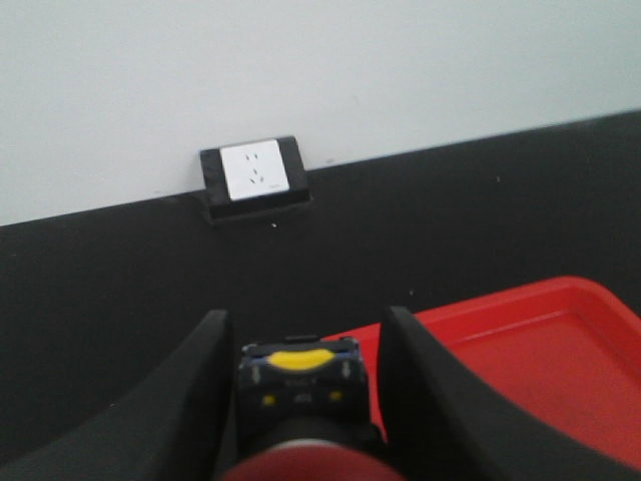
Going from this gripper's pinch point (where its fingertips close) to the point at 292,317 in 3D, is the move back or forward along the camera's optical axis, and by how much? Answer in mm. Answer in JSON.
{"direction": "forward", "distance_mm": 431}

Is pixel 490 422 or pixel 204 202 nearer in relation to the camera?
pixel 490 422

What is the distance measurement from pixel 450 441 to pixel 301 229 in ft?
2.01

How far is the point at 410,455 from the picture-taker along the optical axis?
9.3 cm

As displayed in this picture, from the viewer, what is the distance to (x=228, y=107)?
2.341 ft

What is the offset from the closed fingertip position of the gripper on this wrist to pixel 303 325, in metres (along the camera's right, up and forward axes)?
(-0.007, -0.087, 0.422)

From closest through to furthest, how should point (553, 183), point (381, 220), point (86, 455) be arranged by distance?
point (86, 455) < point (381, 220) < point (553, 183)

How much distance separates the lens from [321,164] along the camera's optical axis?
31.89 inches

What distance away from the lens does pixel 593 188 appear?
0.72 m

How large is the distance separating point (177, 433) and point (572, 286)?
1.784 ft

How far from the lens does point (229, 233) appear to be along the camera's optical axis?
68.1 cm

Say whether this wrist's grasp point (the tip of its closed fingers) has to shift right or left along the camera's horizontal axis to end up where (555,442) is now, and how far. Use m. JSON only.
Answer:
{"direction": "right", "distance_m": 0.033}

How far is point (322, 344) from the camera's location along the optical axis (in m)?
0.12

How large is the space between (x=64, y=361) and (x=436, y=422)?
53.6 centimetres

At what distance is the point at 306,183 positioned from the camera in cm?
72.4

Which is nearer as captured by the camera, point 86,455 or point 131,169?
point 86,455

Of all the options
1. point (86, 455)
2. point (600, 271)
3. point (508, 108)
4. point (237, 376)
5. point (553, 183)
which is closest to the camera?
point (86, 455)

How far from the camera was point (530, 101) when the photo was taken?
851mm

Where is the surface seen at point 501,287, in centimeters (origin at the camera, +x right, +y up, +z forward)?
(21.9, -7.9, 56.9)

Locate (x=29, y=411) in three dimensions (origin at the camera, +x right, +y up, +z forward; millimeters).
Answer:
(-267, -184, 475)

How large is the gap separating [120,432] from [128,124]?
0.68 m

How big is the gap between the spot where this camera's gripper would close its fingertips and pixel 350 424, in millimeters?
23

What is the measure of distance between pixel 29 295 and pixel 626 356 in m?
0.66

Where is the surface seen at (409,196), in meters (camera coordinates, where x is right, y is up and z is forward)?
(0.146, 0.032, 0.730)

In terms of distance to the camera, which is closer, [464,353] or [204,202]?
[464,353]

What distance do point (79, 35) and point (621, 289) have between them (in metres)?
0.70

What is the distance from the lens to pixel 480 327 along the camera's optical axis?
512 millimetres
